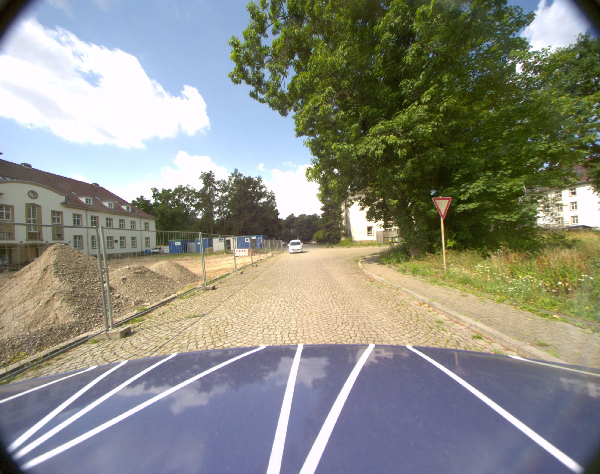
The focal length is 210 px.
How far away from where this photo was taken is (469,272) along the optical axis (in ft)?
21.6

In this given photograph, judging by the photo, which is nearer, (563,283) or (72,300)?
(563,283)

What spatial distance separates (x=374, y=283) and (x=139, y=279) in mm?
8616

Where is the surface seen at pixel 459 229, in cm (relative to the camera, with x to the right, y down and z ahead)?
(765, -47, 1021)

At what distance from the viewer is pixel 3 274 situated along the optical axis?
2209 cm

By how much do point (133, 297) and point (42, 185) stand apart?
4275cm

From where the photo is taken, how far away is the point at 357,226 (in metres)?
48.2

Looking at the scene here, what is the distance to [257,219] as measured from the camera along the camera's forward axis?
219 ft

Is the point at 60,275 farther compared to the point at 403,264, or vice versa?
the point at 403,264

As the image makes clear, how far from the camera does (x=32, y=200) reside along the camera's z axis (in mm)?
30265

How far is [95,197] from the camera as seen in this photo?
4329 cm

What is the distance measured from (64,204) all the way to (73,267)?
41.5 meters

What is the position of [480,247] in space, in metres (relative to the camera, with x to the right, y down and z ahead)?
(8.34, 0.39, 9.77)

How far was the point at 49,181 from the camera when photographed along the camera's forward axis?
37.0m

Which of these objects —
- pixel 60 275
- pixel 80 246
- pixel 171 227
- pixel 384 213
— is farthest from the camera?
pixel 171 227

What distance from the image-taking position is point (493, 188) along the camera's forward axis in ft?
25.0

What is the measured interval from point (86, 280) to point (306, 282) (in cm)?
726

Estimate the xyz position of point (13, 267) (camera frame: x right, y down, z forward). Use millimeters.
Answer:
(-36405, 3539, 26645)

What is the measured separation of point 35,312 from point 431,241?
13.8 meters

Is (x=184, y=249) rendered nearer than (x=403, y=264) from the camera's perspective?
No

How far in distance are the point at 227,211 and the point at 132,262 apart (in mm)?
30605

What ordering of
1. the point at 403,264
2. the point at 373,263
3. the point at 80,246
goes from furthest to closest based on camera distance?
the point at 80,246 → the point at 373,263 → the point at 403,264

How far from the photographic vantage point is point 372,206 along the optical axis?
11.8 m
